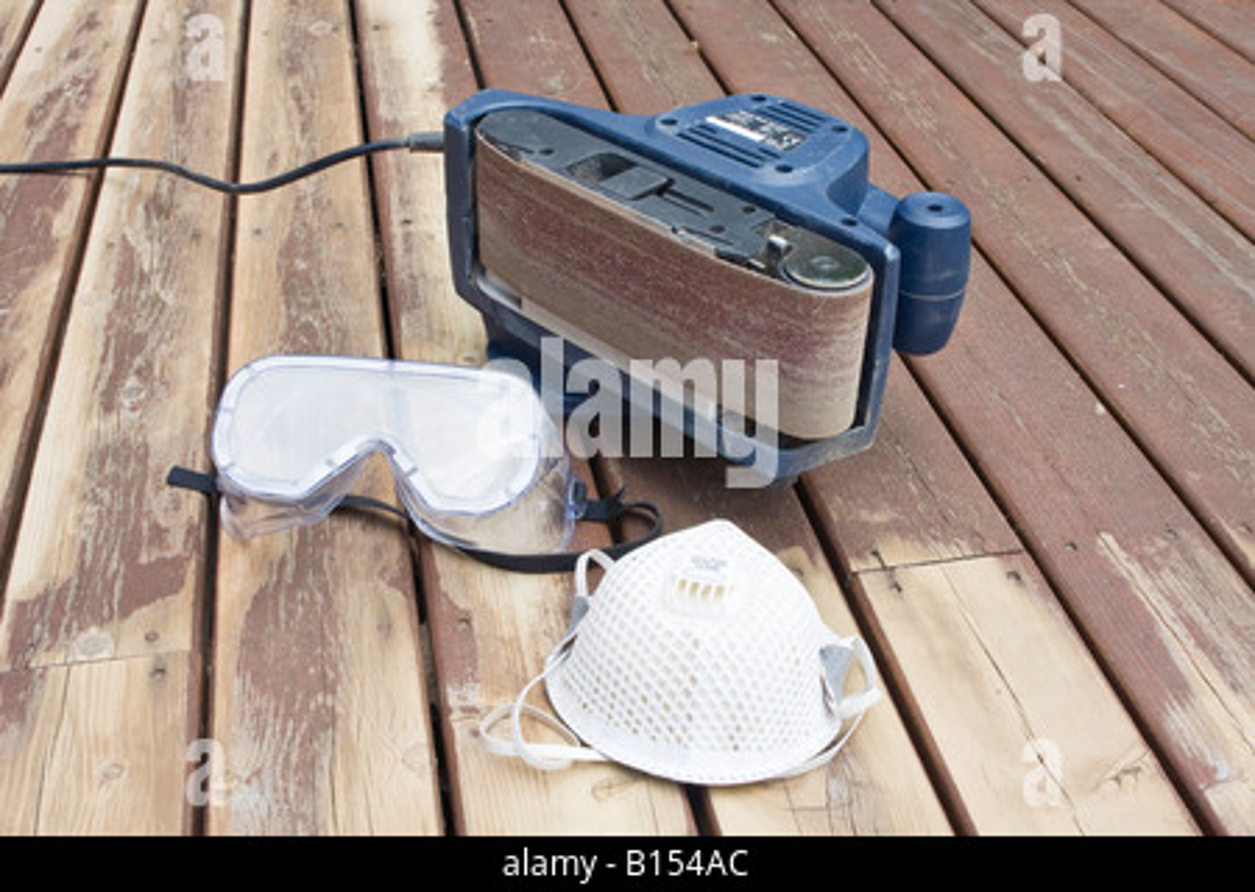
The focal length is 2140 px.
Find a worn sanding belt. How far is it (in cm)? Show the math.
Location: (665, 294)
Edge pixels: (478, 207), (857, 383)
Size in pixels = sqrt((857 - 478)**2 + (383 - 207)**2) = 418 px
Real size ~ 21.6 cm
Depth = focal length * real size / size in pixels = 2140 * 21.6 / 418 = 110.6 cm
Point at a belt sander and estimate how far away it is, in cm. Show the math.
Location: (706, 257)
Edge pixels: (450, 179), (952, 330)
Size in pixels = sqrt((952 - 450)**2 + (330 - 179)**2) = 524 px
Real size ~ 27.2 cm
Depth = focal length * real size / size in pixels = 2140 * 27.2 / 524 = 111.1 cm
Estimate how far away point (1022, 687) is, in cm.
106.1
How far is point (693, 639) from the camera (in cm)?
100.1
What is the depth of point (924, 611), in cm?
110.4
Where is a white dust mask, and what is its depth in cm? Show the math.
Location: (695, 667)
Edge pixels: (483, 720), (868, 656)
Size in pixels = sqrt((868 - 483)**2 + (720 - 656)**2) = 390 px
Real size ~ 18.5 cm
Depth = focal length * real size / size in pixels = 2140 * 18.5 / 390 = 101.5 cm
